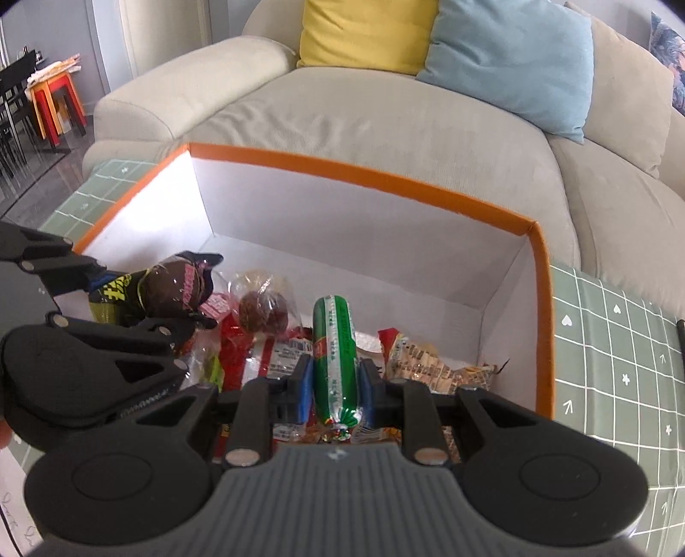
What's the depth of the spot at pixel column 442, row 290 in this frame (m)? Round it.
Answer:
0.27
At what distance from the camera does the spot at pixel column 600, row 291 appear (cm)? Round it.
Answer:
30
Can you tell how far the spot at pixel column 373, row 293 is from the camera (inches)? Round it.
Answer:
11
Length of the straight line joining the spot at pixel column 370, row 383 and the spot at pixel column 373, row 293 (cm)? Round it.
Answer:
19
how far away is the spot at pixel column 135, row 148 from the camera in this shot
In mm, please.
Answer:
503
